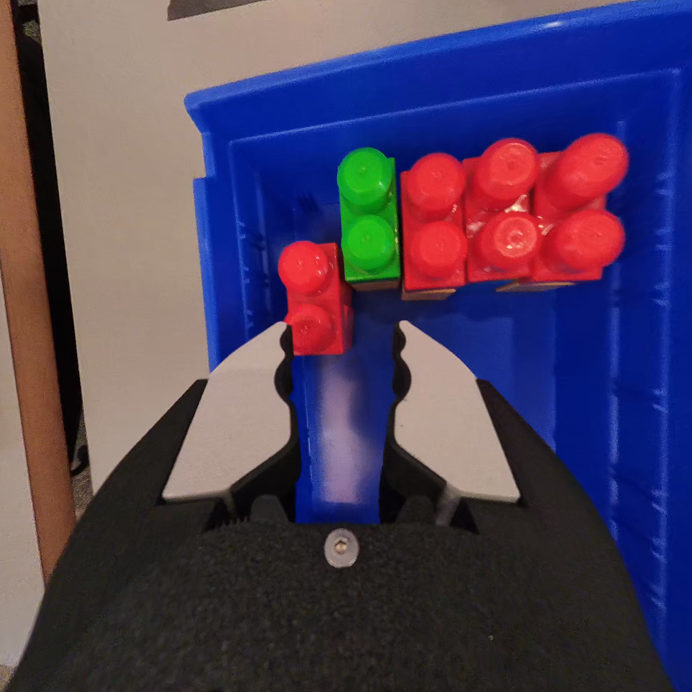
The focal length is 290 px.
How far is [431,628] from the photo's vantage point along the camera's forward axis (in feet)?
0.133

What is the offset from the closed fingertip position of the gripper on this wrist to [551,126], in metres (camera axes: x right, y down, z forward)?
(0.106, -0.103, 0.005)

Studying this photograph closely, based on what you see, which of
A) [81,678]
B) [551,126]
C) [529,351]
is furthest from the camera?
[529,351]

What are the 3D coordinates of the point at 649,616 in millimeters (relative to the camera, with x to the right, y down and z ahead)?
(148, 132, 141)

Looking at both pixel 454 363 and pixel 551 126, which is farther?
pixel 551 126

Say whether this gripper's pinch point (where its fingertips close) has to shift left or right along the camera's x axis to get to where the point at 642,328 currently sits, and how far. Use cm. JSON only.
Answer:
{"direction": "right", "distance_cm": 14.1}

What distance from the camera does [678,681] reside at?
0.130m

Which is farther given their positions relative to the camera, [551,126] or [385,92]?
[551,126]

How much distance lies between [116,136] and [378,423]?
324 mm

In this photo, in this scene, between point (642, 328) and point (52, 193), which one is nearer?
point (642, 328)

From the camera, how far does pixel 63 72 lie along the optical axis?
24.8cm

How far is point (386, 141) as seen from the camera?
15.5 cm

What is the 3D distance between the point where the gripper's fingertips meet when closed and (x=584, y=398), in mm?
155

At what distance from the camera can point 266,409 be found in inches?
3.17

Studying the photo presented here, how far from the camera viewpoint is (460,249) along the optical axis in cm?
13.5

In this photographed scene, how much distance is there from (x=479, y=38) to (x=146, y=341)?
0.292 metres

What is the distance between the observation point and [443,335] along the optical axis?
21.5cm

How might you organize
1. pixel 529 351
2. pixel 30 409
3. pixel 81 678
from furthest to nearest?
pixel 30 409
pixel 529 351
pixel 81 678

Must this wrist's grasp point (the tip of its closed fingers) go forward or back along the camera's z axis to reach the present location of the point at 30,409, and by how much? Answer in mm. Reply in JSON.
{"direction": "forward", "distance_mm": 114}

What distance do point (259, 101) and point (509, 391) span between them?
0.227 m

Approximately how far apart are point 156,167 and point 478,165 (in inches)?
9.93

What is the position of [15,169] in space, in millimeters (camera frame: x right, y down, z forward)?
(-287, -153, 252)

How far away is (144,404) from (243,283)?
0.188 metres

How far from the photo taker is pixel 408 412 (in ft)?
0.262

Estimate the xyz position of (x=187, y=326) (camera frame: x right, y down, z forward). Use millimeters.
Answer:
(-136, -17, 250)

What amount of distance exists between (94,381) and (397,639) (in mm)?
331

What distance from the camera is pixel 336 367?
0.230 metres
